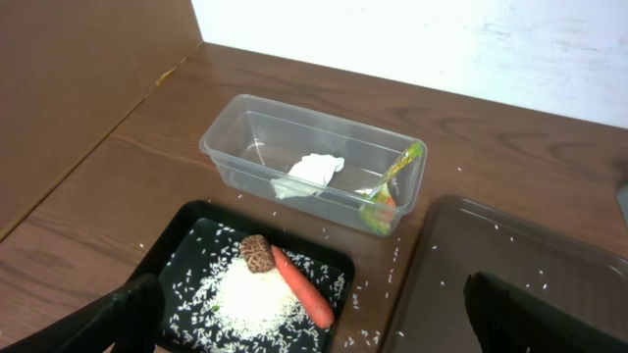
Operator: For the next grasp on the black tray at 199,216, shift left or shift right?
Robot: Left.
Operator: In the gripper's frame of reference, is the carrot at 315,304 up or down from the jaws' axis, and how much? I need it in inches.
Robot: 10 in down.
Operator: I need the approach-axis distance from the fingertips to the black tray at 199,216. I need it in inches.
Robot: 14 in.
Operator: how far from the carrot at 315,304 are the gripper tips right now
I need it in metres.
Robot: 0.33 m.
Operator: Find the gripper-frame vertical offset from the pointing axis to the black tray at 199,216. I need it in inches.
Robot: 8 in down.
